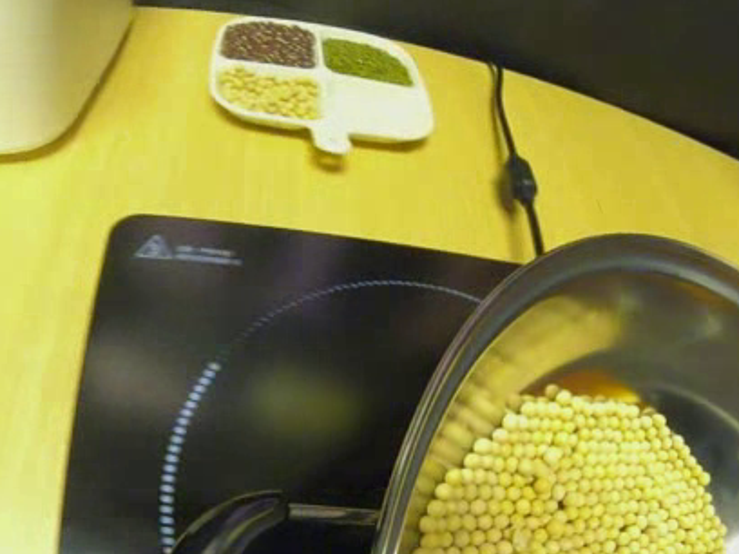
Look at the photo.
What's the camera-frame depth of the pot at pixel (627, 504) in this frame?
19.0 centimeters.
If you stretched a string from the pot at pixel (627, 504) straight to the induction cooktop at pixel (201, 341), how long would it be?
17.7 centimeters.
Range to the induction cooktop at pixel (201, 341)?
20.3 centimeters.
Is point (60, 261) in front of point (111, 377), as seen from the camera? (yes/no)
No.
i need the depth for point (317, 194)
34.1 centimeters.
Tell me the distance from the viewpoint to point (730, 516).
20.5 centimeters.
